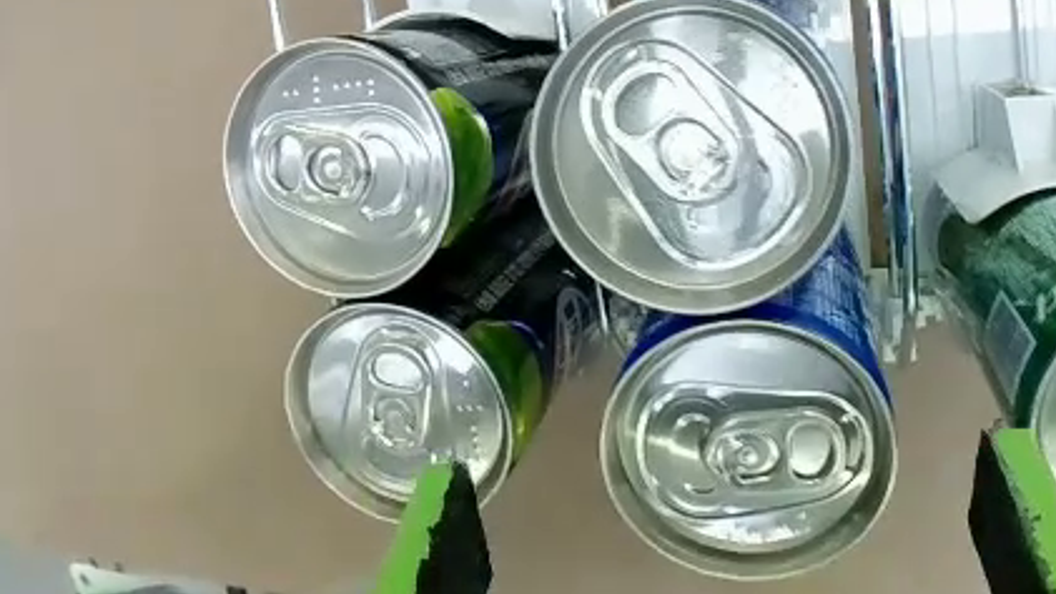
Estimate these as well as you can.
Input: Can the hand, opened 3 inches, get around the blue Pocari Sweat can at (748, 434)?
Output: Yes
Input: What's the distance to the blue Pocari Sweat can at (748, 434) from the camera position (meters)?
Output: 0.152 meters
